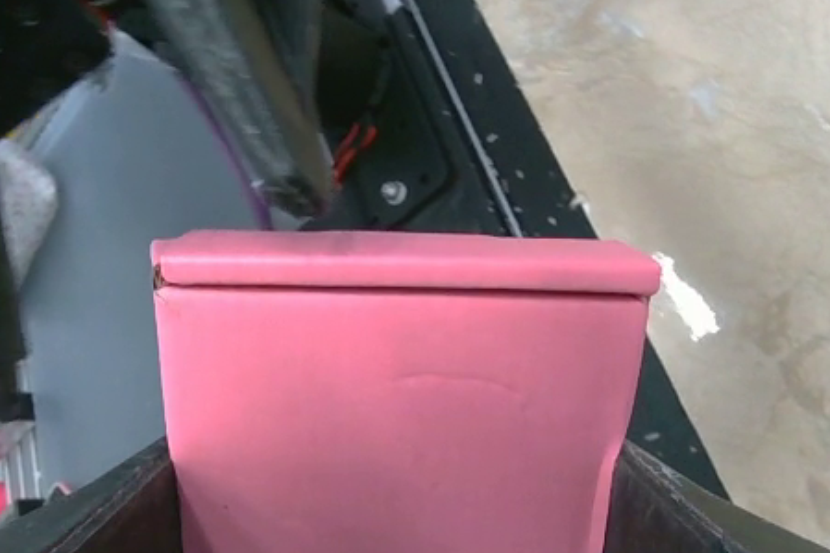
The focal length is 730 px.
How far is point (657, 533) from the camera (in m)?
0.108
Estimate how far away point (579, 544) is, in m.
0.134
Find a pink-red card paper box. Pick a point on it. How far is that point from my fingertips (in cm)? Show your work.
Where the fingertips would meet: at (397, 439), depth ≈ 14.9 cm
Pink-red card paper box: at (396, 409), depth ≈ 12.3 cm
Ahead = object depth − fingertip depth = 12.3 − 14.9 = -2.6 cm
Right of the fingertips ≈ 0.0 cm
Down from the fingertips ≈ -0.8 cm
Distance = √(ahead² + right² + down²) = √((-2.6)² + 0.0² + (-0.8)²) = 2.7 cm
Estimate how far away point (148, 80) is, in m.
0.633
